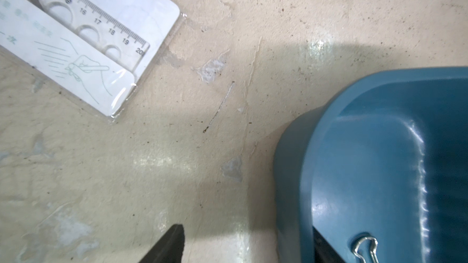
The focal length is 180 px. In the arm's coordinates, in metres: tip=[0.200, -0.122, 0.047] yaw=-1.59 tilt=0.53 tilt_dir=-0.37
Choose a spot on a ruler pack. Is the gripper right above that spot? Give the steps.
Ruler pack: pixel (88, 30)
Spot straight below the gripper: (237, 209)
Offset right in the image ≈ -0.090 m
Offset up in the image ≈ 0.108 m
Image right, in the arm's axes = (cos(yaw), sin(yaw)) = (cos(-1.59), sin(-1.59)) = (-0.019, -1.000)
Image up, in the arm's axes = (-sin(yaw), cos(yaw)) = (1.000, -0.019)
Move = offset right × image right + offset up × image up = -0.090 × (-0.019, -1.000) + 0.108 × (1.000, -0.019) = (0.110, 0.088) m
Goal = tip + move = (0.200, -0.122) + (0.110, 0.088) = (0.310, -0.034) m
Distance to move = √(0.110² + 0.088²) = 0.141 m
Lined up (within 0.02 m)? 0.141 ≥ 0.02, so no
